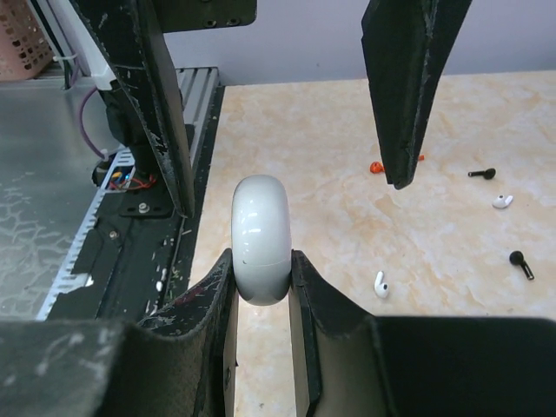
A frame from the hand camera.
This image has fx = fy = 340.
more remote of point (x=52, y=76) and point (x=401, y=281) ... Point (x=52, y=76)
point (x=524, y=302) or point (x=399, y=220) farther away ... Point (x=399, y=220)
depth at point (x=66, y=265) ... 16 inches
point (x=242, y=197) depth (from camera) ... 5 inches
